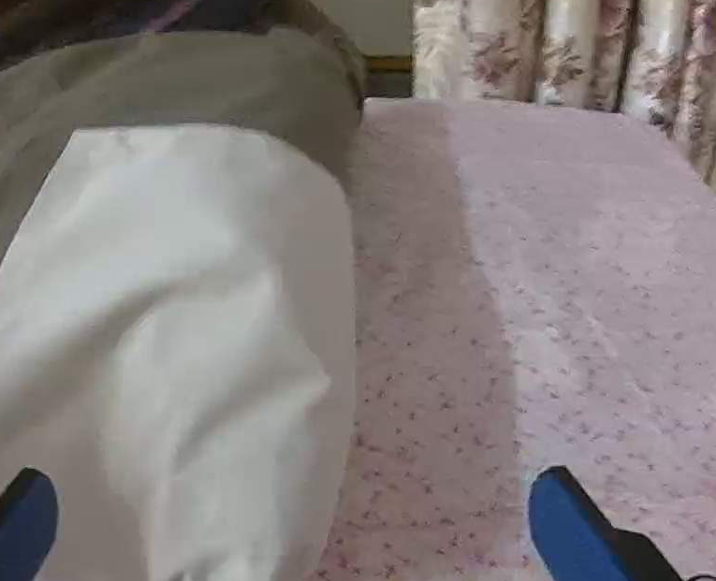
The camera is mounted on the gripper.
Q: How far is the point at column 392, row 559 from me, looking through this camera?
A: 8.6 inches
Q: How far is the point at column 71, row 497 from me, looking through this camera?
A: 6.4 inches
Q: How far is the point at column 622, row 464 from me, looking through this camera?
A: 9.8 inches
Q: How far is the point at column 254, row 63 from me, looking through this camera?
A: 13.8 inches
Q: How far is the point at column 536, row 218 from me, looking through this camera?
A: 16.0 inches
